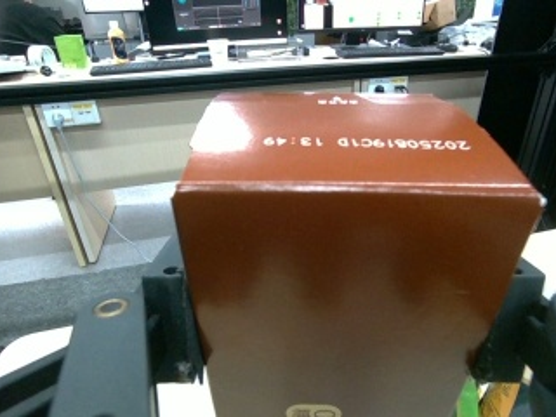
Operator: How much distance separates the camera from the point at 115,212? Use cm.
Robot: Approximately 192.7 centimeters.
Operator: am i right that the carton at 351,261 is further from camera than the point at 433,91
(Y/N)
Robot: N
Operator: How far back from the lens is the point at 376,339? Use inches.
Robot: Somewhere near 2.9 inches.
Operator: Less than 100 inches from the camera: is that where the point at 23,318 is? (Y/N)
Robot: Y
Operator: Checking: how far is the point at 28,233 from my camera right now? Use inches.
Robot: Maybe 70.3 inches.
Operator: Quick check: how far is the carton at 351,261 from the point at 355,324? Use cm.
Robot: 1.6 centimeters or so.
